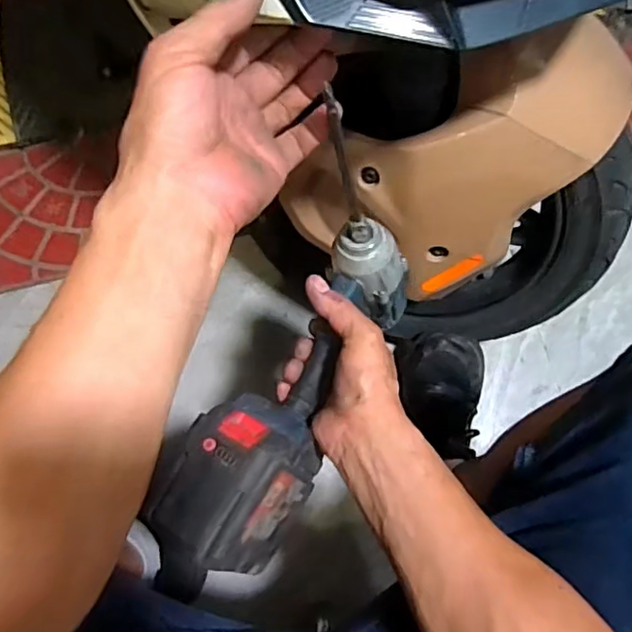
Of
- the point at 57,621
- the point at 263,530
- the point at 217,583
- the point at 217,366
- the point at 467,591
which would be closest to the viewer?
the point at 57,621

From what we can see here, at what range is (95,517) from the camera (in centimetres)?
28.4

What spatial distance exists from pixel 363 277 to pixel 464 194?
119mm

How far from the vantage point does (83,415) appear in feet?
0.907

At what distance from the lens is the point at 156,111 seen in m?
0.299

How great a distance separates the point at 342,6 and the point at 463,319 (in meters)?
0.479

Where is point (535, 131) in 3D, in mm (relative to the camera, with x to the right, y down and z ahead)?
(168, -141, 462)

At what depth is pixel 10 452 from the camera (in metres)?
0.260

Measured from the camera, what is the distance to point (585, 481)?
0.367m

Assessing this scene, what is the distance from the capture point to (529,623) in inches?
13.70

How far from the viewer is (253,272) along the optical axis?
34.28 inches

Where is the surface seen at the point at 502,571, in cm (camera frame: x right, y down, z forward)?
(11.4, 15.6, 36.6)

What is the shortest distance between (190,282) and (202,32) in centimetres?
12.7

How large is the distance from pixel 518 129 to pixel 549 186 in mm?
62

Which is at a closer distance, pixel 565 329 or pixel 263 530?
pixel 263 530

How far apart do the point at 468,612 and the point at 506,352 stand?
52.9 cm

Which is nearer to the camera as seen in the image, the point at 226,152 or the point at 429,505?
the point at 226,152

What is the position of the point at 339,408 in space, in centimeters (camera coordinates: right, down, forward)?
(1.7, 6.9, 45.3)

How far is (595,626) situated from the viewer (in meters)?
0.351

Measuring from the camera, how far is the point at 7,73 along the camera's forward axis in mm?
950

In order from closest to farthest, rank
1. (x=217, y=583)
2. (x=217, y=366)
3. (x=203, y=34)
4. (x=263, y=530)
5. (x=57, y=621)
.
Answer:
(x=57, y=621), (x=203, y=34), (x=263, y=530), (x=217, y=583), (x=217, y=366)

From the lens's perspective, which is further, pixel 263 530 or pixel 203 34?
pixel 263 530

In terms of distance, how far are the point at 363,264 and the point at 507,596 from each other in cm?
24.5
